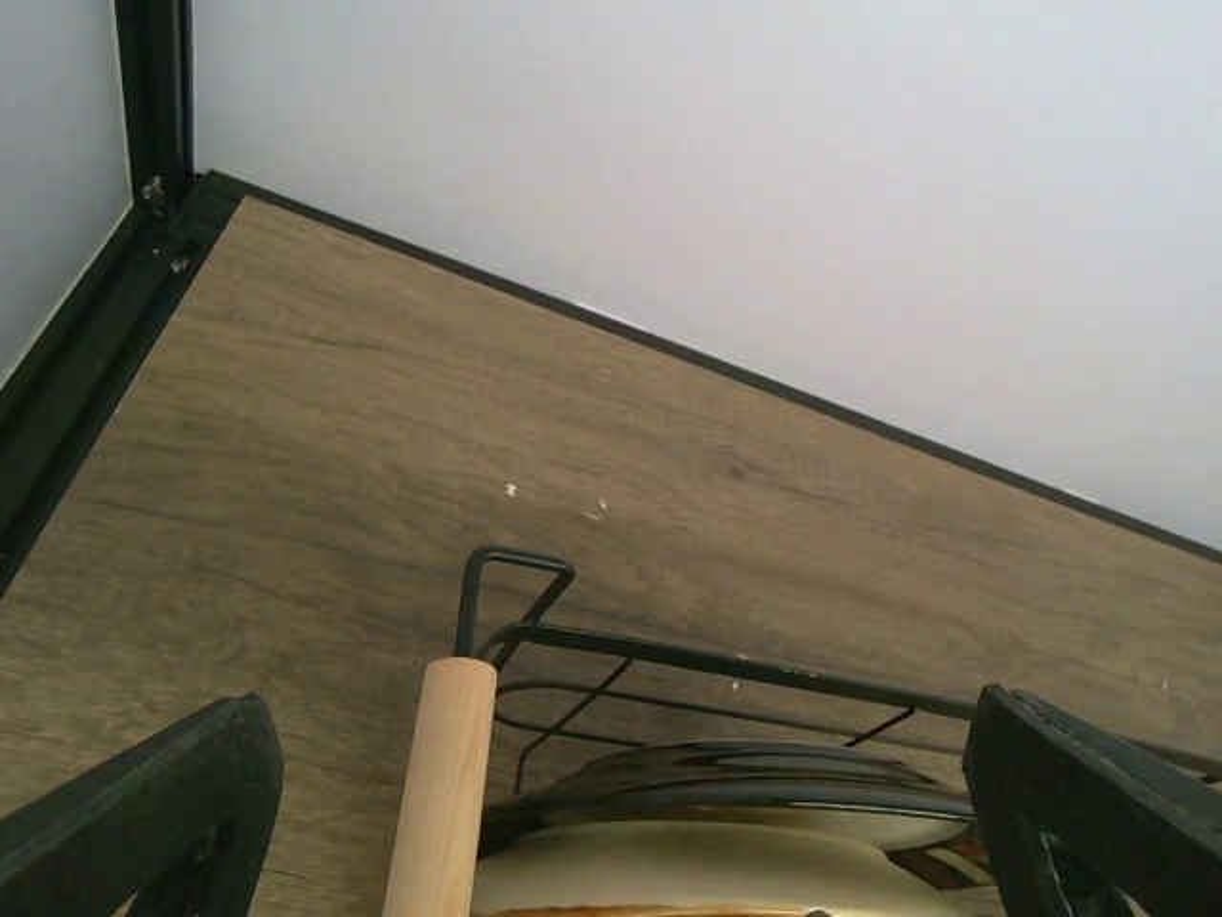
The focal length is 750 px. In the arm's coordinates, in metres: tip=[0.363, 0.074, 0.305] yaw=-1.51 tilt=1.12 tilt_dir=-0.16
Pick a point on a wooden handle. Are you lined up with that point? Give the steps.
Wooden handle: pixel (443, 782)
Spot straight below the gripper: (450, 853)
Error right in the image ≈ -0.003 m
Error up in the image ≈ 0.014 m
Image right, in the arm's axes = (cos(yaw), sin(yaw)) = (cos(-1.51), sin(-1.51)) = (0.061, -0.998)
Image up, in the arm's axes = (-sin(yaw), cos(yaw)) = (0.998, 0.061)
Move = error right × image right + error up × image up = -0.003 × (0.061, -0.998) + 0.014 × (0.998, 0.061) = (0.014, 0.004) m
Target = tip + move = (0.363, 0.074) + (0.014, 0.004) = (0.377, 0.078) m
Length of the move = √(0.014² + 0.004²) = 0.015 m
Lined up (within 0.02 m)? 0.015 < 0.02, so yes
